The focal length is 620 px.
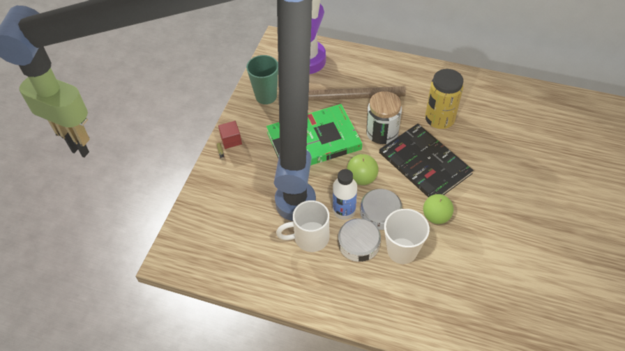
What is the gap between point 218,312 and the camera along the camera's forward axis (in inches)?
78.00

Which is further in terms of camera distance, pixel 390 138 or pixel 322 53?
pixel 322 53

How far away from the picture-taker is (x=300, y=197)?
1.263m

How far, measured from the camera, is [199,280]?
1228mm

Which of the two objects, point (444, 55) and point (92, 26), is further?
point (444, 55)

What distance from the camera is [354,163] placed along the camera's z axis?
1314 mm

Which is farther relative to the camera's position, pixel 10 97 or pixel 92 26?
pixel 10 97

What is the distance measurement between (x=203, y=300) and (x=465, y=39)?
982 millimetres

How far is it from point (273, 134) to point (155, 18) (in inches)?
20.83

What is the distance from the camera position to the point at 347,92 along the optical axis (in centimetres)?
147.8

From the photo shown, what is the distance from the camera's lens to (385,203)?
1.281 meters

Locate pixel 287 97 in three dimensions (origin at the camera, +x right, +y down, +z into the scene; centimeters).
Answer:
(-4.2, -12.8, 101.7)

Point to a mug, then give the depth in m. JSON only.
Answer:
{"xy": [308, 220], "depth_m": 1.288}

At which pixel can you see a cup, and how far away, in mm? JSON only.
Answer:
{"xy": [264, 84], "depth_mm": 1427}

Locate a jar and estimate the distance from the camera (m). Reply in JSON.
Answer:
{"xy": [383, 117], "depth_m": 1.337}

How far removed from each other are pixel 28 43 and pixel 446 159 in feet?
2.806

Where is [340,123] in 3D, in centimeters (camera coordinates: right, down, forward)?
(6.3, -11.9, 142.4)

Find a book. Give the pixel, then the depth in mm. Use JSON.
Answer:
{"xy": [425, 161], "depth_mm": 1367}

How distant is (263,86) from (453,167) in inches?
18.35

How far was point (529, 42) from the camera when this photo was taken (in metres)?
1.616

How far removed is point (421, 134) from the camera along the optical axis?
141.2 cm
